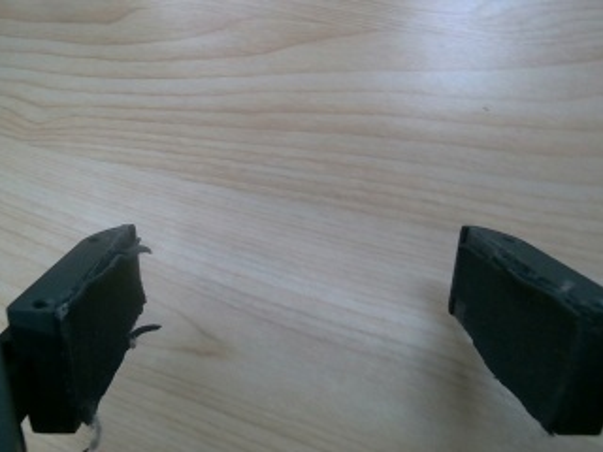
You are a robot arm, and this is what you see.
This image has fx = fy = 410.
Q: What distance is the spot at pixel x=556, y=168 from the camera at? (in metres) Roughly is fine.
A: About 0.13 m
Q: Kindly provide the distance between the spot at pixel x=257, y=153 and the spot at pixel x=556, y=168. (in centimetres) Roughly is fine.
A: About 9 cm
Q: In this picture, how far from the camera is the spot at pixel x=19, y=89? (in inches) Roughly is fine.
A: About 6 in
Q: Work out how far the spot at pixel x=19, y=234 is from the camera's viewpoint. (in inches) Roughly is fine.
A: About 5 in
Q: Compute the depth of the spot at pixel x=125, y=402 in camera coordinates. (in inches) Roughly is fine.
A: About 4 in
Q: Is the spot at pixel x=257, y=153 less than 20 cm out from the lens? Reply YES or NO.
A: YES
